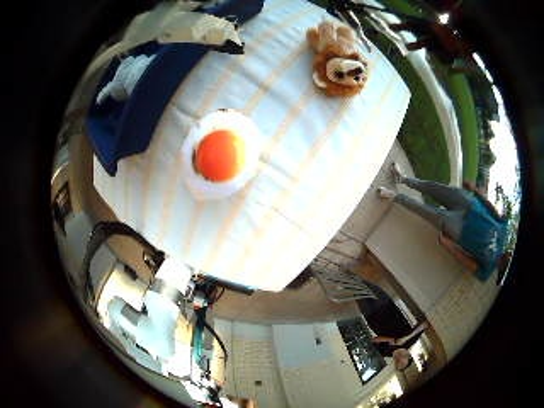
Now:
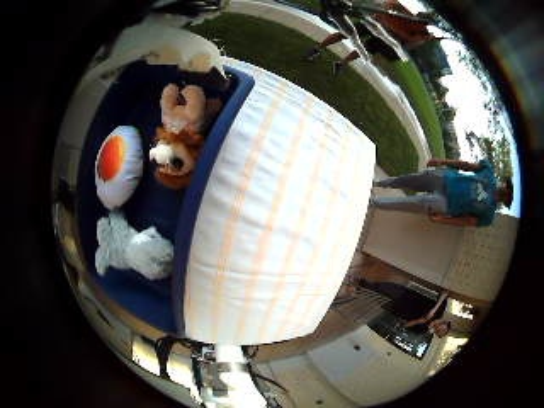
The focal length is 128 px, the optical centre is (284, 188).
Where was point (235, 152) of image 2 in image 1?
[255, 25]
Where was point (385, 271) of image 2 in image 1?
[378, 276]
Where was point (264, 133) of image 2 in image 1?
[285, 24]
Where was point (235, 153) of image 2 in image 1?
[254, 26]
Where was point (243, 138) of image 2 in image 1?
[265, 21]
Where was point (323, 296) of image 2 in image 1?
[306, 235]
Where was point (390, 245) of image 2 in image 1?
[393, 248]
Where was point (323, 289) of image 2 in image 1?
[310, 224]
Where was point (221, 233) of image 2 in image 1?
[215, 80]
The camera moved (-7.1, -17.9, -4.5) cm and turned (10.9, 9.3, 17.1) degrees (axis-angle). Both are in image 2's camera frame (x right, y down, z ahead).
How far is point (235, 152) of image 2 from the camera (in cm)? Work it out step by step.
Match in image 1: (255, 25)
Lens distortion: too large to triangulate
Estimated depth ≈ 20.2 cm
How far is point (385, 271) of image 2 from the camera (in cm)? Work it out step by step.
Match in image 1: (378, 276)
Lens distortion: too large to triangulate
Estimated depth ≈ 149.3 cm
